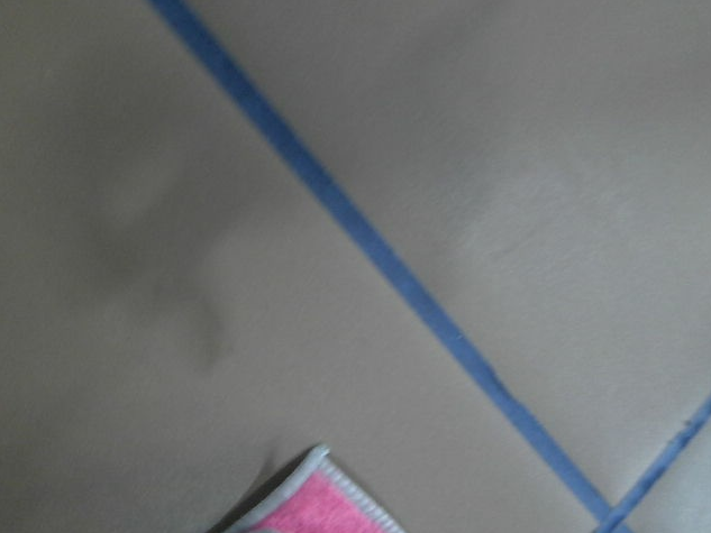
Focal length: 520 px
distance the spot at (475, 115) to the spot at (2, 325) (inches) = 8
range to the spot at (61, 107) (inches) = 7
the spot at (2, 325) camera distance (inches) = 7
